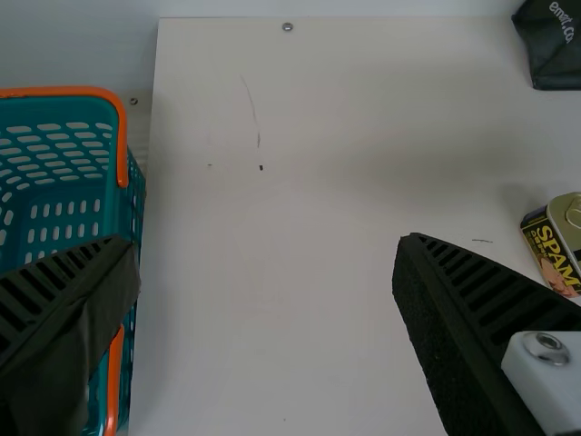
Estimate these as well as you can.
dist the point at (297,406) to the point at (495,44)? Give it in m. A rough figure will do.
0.51 metres
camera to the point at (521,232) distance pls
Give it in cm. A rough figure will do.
39 centimetres
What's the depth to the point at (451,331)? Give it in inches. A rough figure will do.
3 inches
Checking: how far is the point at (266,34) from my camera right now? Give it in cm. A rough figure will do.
47 centimetres
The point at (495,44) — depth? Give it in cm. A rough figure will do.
48 centimetres
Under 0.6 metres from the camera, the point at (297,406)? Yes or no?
yes
